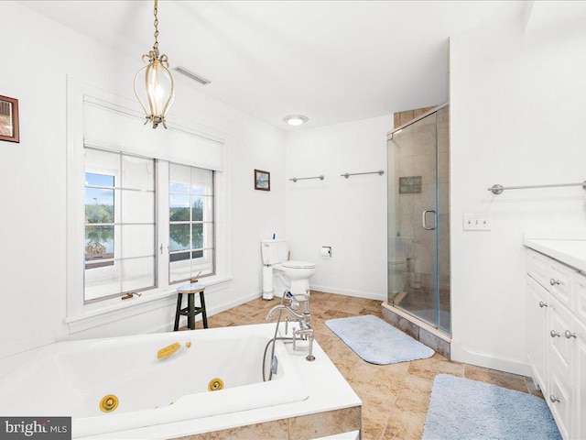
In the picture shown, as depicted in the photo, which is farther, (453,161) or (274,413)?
(453,161)

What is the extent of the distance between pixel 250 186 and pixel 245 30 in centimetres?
187

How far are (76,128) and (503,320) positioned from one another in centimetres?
326

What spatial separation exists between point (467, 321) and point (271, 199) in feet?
8.95

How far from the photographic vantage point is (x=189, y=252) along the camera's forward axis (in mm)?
2990

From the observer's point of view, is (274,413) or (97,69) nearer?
(274,413)

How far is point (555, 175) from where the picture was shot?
6.10 ft

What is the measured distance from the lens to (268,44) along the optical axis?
2221 mm

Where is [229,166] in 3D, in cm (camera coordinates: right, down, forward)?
(-73, -62, 331)

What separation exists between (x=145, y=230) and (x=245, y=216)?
1241 millimetres

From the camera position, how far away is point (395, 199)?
3.16 metres

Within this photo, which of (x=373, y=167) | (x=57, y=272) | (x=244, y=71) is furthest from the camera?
(x=373, y=167)

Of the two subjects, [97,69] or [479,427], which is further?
[97,69]

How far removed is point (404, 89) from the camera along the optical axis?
9.77 feet

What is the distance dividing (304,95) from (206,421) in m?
2.98

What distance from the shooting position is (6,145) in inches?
67.6

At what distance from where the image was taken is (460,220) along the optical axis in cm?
213

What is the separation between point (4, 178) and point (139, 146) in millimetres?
924

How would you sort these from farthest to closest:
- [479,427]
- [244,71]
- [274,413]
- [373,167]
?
1. [373,167]
2. [244,71]
3. [479,427]
4. [274,413]

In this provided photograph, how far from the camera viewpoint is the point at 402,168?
10.0ft

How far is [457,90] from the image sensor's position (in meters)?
2.13

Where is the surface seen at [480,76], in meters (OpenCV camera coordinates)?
(1.34, -1.03, 2.06)

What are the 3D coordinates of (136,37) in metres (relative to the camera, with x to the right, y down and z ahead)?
(-1.15, -1.35, 2.12)
